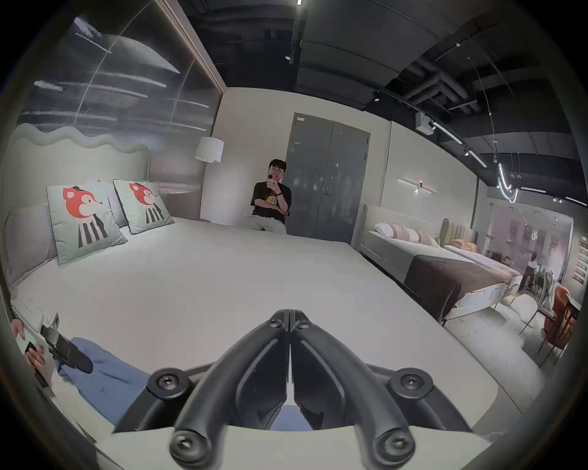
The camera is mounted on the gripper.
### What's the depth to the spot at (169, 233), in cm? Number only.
89.4

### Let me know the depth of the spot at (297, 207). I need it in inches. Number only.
116.2

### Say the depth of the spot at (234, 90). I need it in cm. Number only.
234.5

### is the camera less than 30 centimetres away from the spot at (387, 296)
No.

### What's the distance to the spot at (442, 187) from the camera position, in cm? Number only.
301.7

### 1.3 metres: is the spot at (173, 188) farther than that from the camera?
Yes.

